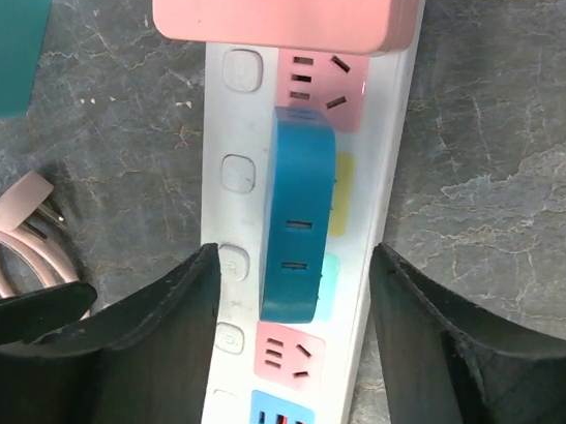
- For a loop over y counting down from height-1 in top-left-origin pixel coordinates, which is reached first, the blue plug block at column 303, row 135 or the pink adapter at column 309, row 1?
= the blue plug block
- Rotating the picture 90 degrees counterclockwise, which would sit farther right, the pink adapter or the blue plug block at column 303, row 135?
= the blue plug block
